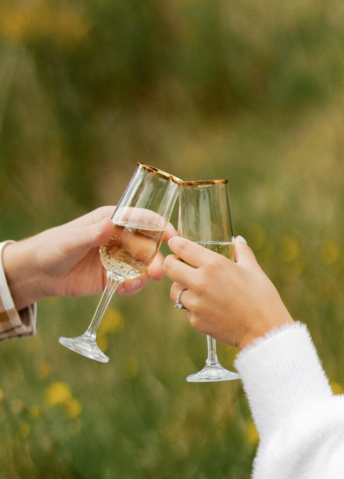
Q1. Which is nearer in depth, the point at <237, 301> or the glass stem at <103, 304>?
(A) the glass stem at <103, 304> (B) the point at <237, 301>
A1. (B) the point at <237, 301>

Q2. how far between the gold-rimmed glass at <212, 237> and the point at <237, 301>
(A) 4 cm (B) 8 cm
A2. (B) 8 cm

Q3. What is the depth value of the gold-rimmed glass at <212, 237>?
(A) 66 cm (B) 284 cm (C) 589 cm (D) 137 cm
A3. (A) 66 cm

Q4. Please compare the point at <213, 276> and the point at <122, 258> and say which is nearer to the camera.
(A) the point at <213, 276> (B) the point at <122, 258>
A4. (A) the point at <213, 276>

Q5. How far is the point at <204, 207> located from the glass stem at <103, 304>?
(A) 29 cm (B) 6 cm (C) 10 cm (D) 17 cm
A5. (D) 17 cm

Q6. Measure the point at <122, 258> to the point at <213, 276>, straight line.
(A) 63 cm (B) 13 cm (C) 28 cm
A6. (B) 13 cm

Q7. Tell me the distance from the viewpoint to the point at <204, 207>.
(A) 38 cm (B) 22 cm (C) 66 cm
A7. (C) 66 cm

